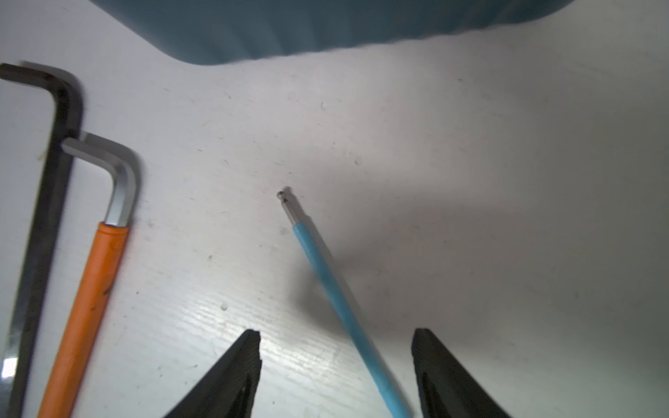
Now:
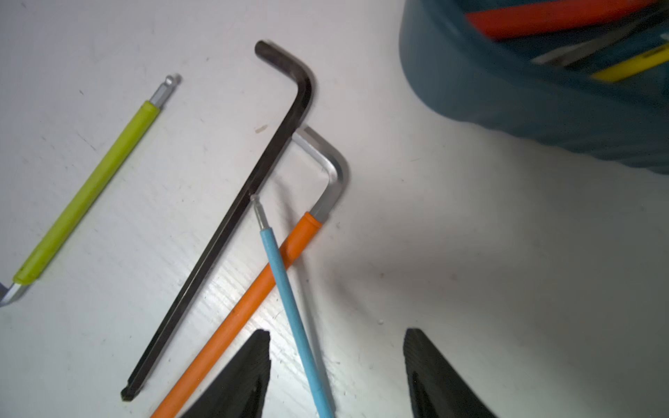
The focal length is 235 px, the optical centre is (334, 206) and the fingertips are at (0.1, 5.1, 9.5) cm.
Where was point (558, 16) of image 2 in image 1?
out of view
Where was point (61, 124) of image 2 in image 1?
out of view
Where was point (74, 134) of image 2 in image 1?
out of view
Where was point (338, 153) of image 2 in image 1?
[125, 147]
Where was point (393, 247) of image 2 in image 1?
[211, 224]
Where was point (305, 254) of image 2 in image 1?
[125, 266]
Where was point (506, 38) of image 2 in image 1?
out of view
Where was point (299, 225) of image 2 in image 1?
[96, 241]
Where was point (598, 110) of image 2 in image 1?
out of view
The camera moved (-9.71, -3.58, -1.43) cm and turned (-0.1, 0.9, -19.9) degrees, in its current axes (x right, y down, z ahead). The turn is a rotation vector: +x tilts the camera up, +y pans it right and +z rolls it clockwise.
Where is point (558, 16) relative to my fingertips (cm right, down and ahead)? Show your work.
In image 1: out of view, so can't triangulate
Depth by eye ≈ 11.7 cm
Right of the camera ≈ 11.2 cm
Down from the camera ≈ -8.9 cm
From the fingertips = (right, down, depth) - fingertips = (11.2, -8.9, 11.7) - (0.1, 5.1, 9.5) = (11.1, -14.0, 2.2) cm
Between the fingers? no
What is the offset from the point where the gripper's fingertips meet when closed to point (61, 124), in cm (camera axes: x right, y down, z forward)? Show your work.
In image 1: out of view, so can't triangulate
Depth by eye ≈ 13.8 cm
Right of the camera ≈ -16.1 cm
Down from the camera ≈ -4.5 cm
From the fingertips = (right, down, depth) - fingertips = (-16.1, -4.5, 13.8) - (0.1, 5.1, 9.5) = (-16.2, -9.6, 4.3) cm
Between the fingers? no
